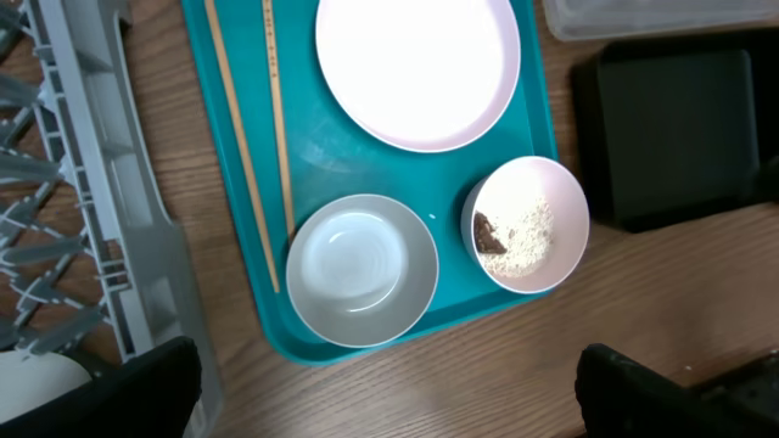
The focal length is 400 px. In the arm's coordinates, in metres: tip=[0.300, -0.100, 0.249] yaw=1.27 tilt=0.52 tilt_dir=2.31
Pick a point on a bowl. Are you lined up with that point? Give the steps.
Bowl: pixel (363, 254)
Spot straight below the gripper: (308, 254)
Gap right in the image ≈ 0.047 m
Gap up in the image ≈ -0.001 m
Image right, in the arm's axes = (cos(yaw), sin(yaw)) = (cos(1.27), sin(1.27)) = (0.296, 0.955)
Image up, in the arm's axes = (-sin(yaw), cos(yaw)) = (-0.955, 0.296)
Move = gap right × image right + gap up × image up = 0.047 × (0.296, 0.955) + (-0.001) × (-0.955, 0.296) = (0.015, 0.045) m
Goal = tip + move = (0.300, -0.100) + (0.015, 0.045) = (0.315, -0.055) m
Distance to move = √(0.015² + 0.045²) = 0.047 m
Lined up (within 0.02 m)? 0.047 ≥ 0.02, so no
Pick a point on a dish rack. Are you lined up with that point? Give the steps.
Dish rack: pixel (79, 104)
Spot straight below the gripper: (308, 254)
Gap right in the image ≈ -0.126 m
Gap up in the image ≈ 0.093 m
Image right, in the arm's axes = (cos(yaw), sin(yaw)) = (cos(1.27), sin(1.27)) = (0.296, 0.955)
Image up, in the arm's axes = (-sin(yaw), cos(yaw)) = (-0.955, 0.296)
Move = gap right × image right + gap up × image up = -0.126 × (0.296, 0.955) + 0.093 × (-0.955, 0.296) = (-0.126, -0.093) m
Goal = tip + move = (0.300, -0.100) + (-0.126, -0.093) = (0.174, -0.193) m
Distance to move = √((-0.126)² + (-0.093)²) = 0.157 m
Lined up (within 0.02 m)? 0.157 ≥ 0.02, so no
